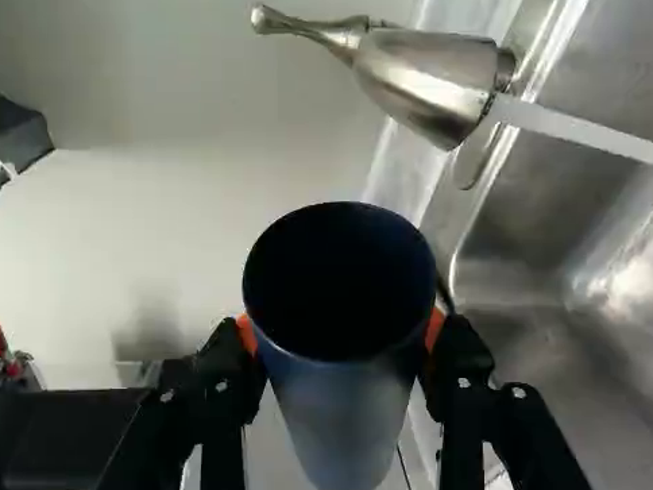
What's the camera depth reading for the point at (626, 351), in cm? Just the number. 37.0
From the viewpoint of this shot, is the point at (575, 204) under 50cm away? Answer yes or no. Yes.
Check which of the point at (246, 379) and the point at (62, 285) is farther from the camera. point at (62, 285)
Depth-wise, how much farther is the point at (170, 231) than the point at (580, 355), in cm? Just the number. 15.4
